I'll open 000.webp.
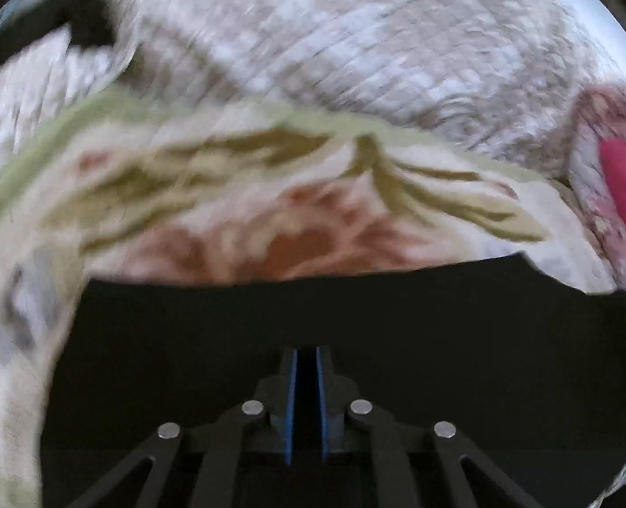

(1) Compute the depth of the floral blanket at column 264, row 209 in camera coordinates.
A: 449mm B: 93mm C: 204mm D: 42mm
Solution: C
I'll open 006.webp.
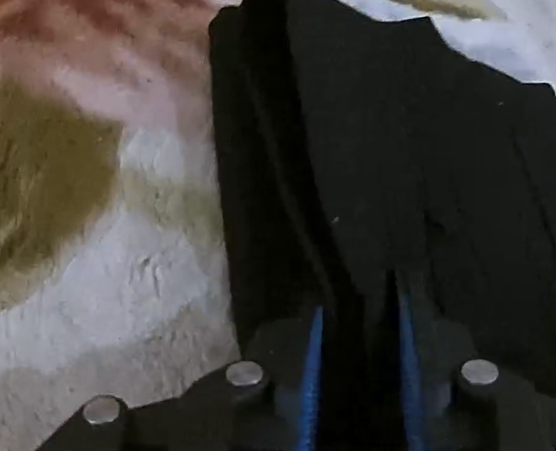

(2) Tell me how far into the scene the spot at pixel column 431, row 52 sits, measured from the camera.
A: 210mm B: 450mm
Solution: A
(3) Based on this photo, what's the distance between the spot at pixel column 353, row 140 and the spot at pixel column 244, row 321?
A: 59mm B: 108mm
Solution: A
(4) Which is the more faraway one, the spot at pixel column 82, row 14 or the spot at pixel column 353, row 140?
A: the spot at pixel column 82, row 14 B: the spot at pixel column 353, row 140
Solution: A
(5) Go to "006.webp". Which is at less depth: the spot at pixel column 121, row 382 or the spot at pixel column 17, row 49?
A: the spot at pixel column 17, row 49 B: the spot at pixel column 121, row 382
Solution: B
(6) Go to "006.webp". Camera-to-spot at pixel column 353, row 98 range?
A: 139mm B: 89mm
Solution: A
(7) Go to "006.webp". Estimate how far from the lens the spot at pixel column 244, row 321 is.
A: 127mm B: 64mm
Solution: A
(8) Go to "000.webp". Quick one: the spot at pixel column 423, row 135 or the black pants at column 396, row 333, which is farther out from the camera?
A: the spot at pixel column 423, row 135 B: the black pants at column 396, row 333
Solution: A
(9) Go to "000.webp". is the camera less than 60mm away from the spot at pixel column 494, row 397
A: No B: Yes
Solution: A
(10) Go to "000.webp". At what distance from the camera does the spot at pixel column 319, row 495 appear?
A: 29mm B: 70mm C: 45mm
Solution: B
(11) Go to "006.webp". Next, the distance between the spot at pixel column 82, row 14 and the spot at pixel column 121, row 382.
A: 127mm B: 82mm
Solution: A
